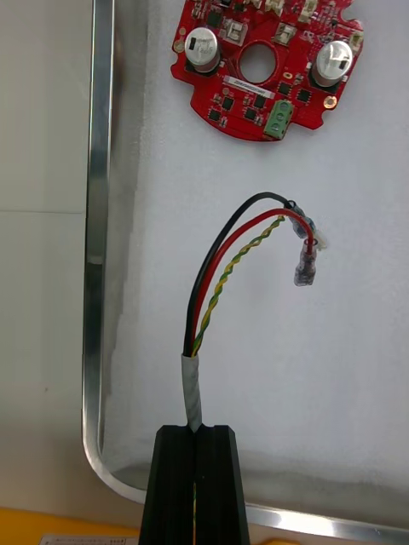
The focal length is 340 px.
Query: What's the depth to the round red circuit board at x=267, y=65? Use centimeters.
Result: 17.5 centimeters.
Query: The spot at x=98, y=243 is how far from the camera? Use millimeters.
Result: 180 millimeters.
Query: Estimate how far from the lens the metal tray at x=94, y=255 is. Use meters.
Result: 0.181 meters.
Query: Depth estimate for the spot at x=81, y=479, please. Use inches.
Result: 9.2 inches.
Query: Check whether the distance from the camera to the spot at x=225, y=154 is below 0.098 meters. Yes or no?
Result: No.
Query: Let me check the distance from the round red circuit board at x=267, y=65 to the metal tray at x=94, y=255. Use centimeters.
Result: 13.6 centimeters.
